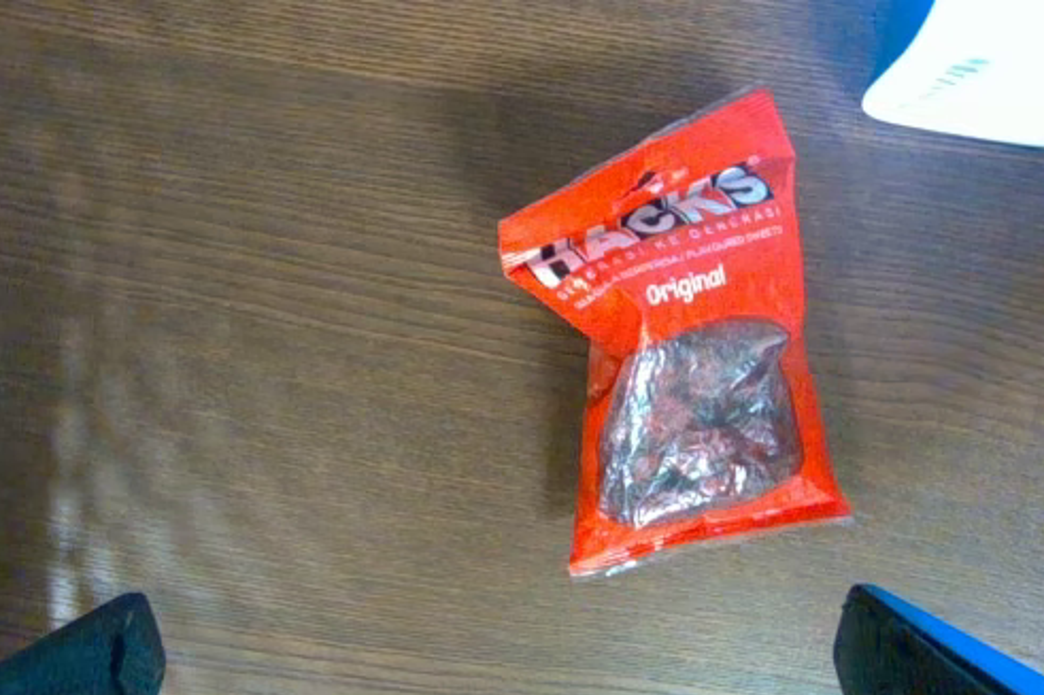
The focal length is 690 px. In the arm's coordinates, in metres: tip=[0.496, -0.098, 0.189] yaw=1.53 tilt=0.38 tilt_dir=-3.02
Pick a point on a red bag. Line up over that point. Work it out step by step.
Red bag: pixel (655, 251)
Going straight down, the gripper lands at: (529, 426)
Offset right in the picture: about 0.041 m
Offset up in the picture: about 0.067 m
Picture right, in the arm's axes = (cos(yaw), sin(yaw)) = (cos(1.53), sin(1.53)) = (0.041, 0.999)
Picture up, in the arm's axes = (-sin(yaw), cos(yaw)) = (-0.999, 0.041)
Move = offset right * picture right + offset up * picture up = 0.041 * (0.041, 0.999) + 0.067 * (-0.999, 0.041) = (-0.065, 0.044) m
New position = tip + move = (0.496, -0.098) + (-0.065, 0.044) = (0.431, -0.054) m
Distance to move = sqrt((-0.065)^2 + 0.044^2) = 0.078 m
Lined up already (within 0.02 m)? 0.078 >= 0.02, so no
